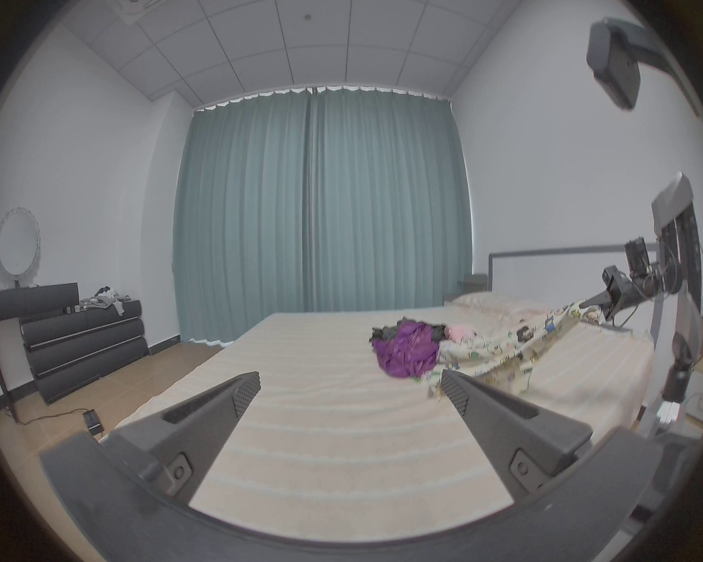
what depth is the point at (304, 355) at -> Approximately 0.74 metres
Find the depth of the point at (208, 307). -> Approximately 1.76 metres
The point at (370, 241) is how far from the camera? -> Approximately 1.80 metres
